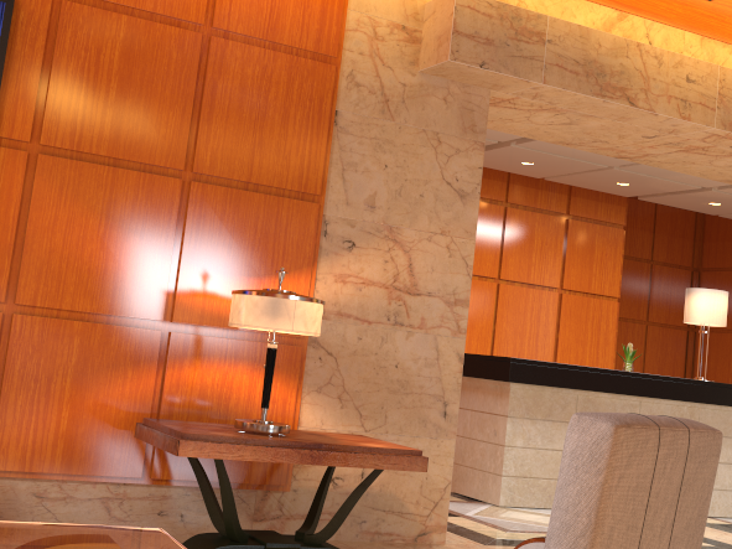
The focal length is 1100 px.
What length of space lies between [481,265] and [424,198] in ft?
15.8

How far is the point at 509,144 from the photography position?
9331 mm

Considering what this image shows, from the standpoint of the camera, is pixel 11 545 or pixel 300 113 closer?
pixel 11 545

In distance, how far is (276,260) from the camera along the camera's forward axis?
19.7ft

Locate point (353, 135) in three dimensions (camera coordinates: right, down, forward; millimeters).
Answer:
(-72, -800, 6293)

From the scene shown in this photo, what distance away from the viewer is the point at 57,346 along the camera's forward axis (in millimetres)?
5486

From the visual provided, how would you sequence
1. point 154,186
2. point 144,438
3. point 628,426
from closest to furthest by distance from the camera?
point 628,426 < point 144,438 < point 154,186

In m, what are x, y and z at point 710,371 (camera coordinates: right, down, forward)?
(4.45, 1.24, 14.29)

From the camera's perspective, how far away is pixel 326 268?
620 cm

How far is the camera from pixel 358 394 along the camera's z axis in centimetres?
628

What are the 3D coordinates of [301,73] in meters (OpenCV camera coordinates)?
(-0.36, -1.13, 6.10)

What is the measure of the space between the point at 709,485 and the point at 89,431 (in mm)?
3648

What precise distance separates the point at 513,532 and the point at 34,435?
333 cm

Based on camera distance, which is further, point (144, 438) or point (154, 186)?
point (154, 186)

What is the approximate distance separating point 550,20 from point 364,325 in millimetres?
2134

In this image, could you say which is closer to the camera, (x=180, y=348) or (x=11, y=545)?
(x=11, y=545)

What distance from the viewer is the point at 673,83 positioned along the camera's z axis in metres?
6.92

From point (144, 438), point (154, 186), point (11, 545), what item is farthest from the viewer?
point (154, 186)

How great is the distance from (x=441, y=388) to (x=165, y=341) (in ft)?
5.61

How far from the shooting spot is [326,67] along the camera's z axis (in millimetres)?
6170

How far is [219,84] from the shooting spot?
5.88 metres

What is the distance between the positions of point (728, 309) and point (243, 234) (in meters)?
9.79

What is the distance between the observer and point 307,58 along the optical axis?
614cm
